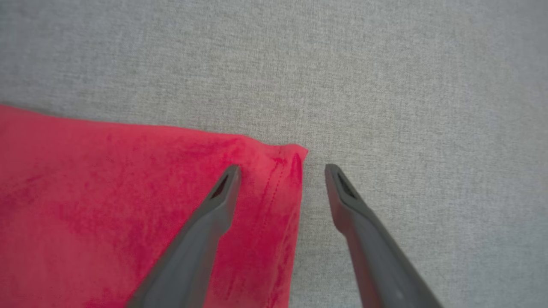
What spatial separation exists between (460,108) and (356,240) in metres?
0.150

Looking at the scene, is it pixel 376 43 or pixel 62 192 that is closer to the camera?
pixel 62 192

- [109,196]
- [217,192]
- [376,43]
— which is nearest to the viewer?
[217,192]

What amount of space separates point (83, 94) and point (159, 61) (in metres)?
0.044

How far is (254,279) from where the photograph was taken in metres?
0.118

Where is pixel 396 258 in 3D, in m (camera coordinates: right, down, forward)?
(0.035, 0.030, 0.059)

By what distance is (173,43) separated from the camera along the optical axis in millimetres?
122

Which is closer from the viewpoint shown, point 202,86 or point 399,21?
point 202,86

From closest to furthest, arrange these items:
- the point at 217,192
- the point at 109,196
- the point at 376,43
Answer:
1. the point at 217,192
2. the point at 109,196
3. the point at 376,43

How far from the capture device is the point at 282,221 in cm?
11.8

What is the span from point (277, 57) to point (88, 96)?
109mm

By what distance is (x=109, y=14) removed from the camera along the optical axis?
4.66 inches

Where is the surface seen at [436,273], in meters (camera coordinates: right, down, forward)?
(0.110, 0.082, 0.139)

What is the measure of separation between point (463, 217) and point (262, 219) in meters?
0.143

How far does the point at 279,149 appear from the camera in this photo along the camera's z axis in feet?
0.404

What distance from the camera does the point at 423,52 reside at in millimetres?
151

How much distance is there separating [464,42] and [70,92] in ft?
0.887

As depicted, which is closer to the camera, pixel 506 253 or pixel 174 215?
pixel 174 215

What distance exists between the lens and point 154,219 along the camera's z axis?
0.367 feet

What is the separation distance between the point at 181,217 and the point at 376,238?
0.310ft

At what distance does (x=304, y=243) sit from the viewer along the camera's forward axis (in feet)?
0.410

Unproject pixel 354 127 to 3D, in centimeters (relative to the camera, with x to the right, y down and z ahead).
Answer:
(5.2, -1.7, 13.5)

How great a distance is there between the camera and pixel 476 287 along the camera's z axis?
14.5cm
